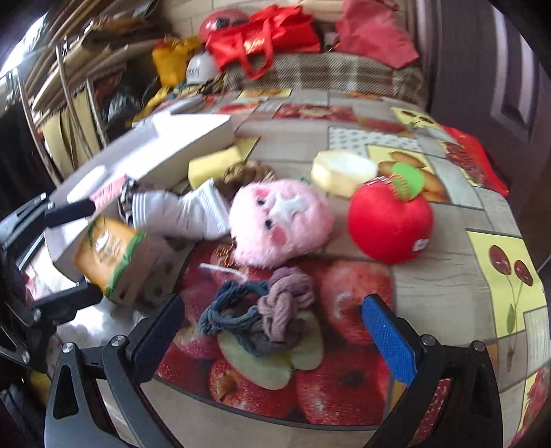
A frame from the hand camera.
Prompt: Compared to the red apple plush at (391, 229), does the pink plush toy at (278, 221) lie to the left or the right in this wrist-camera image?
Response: left

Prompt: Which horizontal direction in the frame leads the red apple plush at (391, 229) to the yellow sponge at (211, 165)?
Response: left

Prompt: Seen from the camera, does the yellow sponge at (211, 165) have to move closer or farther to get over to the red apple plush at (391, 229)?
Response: closer

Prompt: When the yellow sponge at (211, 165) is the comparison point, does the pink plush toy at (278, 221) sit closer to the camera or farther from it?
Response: closer

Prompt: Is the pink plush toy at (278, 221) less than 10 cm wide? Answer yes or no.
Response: yes

